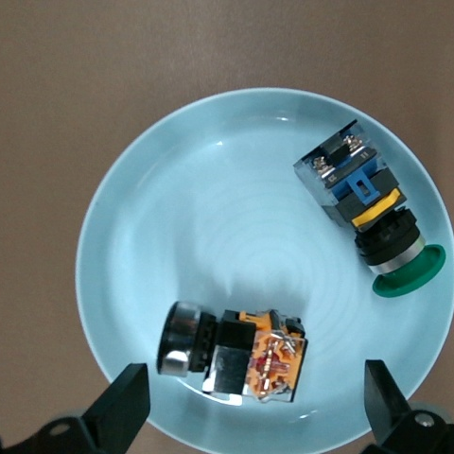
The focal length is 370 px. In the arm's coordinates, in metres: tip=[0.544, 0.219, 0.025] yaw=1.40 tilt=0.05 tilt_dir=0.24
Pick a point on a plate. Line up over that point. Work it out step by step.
Plate: at (201, 217)
Where the gripper would land: (259, 365)
Offset right in the picture ≈ -0.029 m
Offset up in the picture ≈ 0.066 m
Picture right, in the arm's axes = (cos(yaw), sin(yaw)) = (cos(1.40), sin(1.40)) = (0.170, 0.985)
Picture up, in the arm's axes = (-sin(yaw), cos(yaw)) = (-0.985, 0.170)
Move = offset right · picture right + offset up · picture up = -0.029 · (0.170, 0.985) + 0.066 · (-0.985, 0.170) = (-0.070, -0.017) m
Goal = tip + move = (0.544, 0.219) + (-0.070, -0.017) = (0.474, 0.202) m
Length of the move = √((-0.070)² + (-0.017)²) = 0.072 m
Lined up to begin with (within 0.02 m)? 0.072 ≥ 0.02, so no
